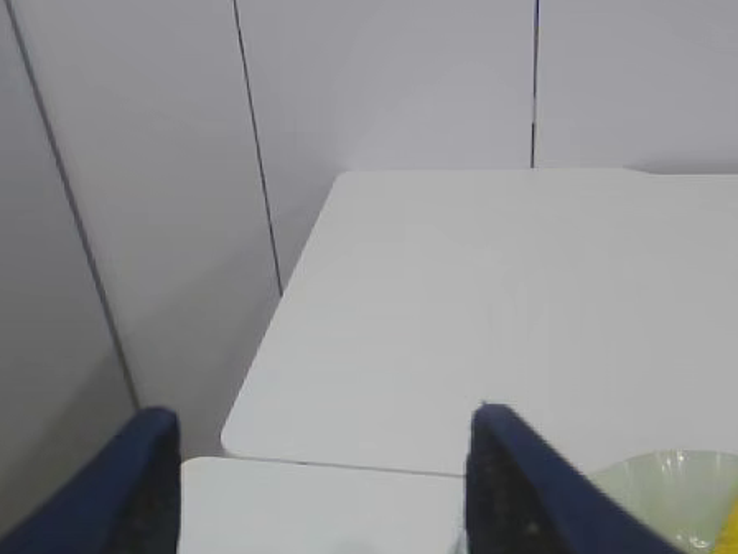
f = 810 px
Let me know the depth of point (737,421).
0.715 m

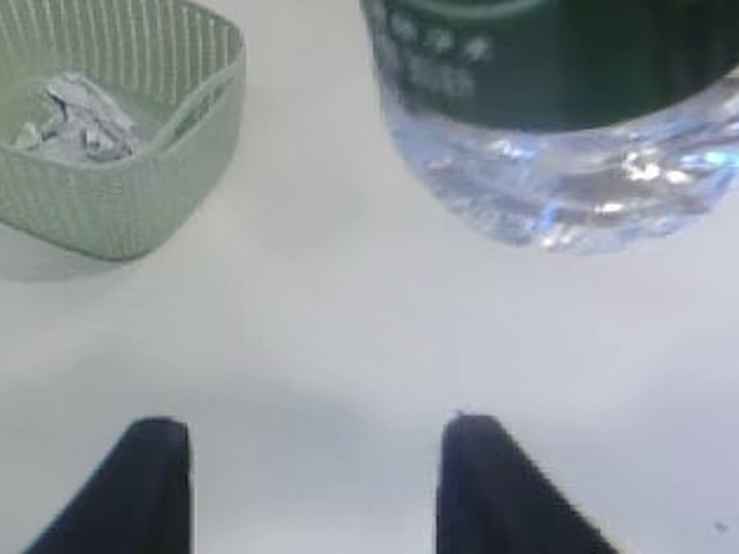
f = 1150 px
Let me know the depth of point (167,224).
0.658 m

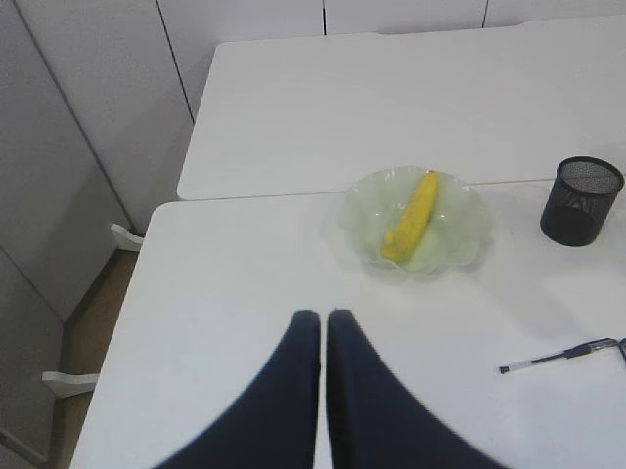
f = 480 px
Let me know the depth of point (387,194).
0.770 m

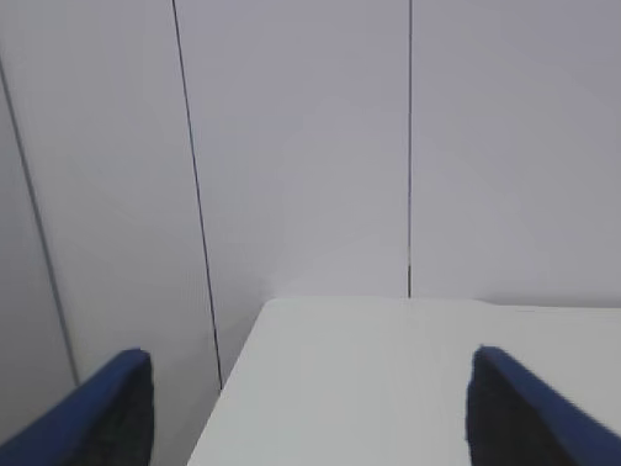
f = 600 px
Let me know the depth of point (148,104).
1.090 m

